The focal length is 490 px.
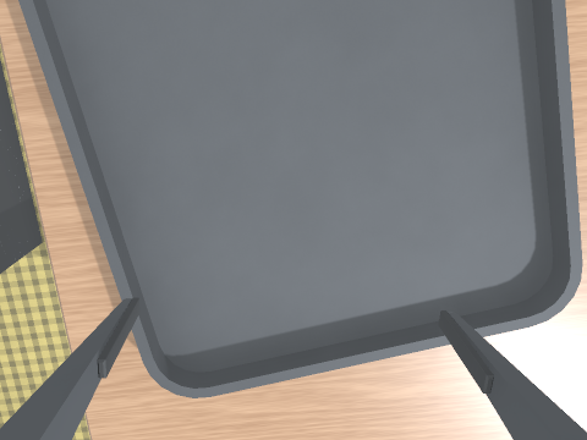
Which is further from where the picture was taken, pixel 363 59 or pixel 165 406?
pixel 165 406

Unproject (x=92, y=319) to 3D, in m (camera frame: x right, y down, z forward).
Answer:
(-0.119, 0.059, 0.285)

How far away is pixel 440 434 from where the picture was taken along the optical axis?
0.324 metres

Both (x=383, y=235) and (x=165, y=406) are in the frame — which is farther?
(x=165, y=406)

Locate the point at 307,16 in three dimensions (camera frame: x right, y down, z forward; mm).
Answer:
(7, -102, 247)

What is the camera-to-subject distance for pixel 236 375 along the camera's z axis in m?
0.286

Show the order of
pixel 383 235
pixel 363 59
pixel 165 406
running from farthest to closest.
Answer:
pixel 165 406
pixel 383 235
pixel 363 59

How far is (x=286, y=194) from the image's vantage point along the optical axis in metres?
0.271

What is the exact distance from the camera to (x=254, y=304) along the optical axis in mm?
287

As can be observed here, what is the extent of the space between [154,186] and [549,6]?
21.6 cm

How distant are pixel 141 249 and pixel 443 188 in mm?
172

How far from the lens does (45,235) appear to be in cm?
26.9

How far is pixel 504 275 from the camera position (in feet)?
0.963

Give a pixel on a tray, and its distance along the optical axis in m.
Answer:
(318,174), 0.269 m

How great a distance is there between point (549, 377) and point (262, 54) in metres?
0.264

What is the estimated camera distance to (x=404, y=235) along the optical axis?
0.926 feet

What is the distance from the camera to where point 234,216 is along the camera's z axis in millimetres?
272

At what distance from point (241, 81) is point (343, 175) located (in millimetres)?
74
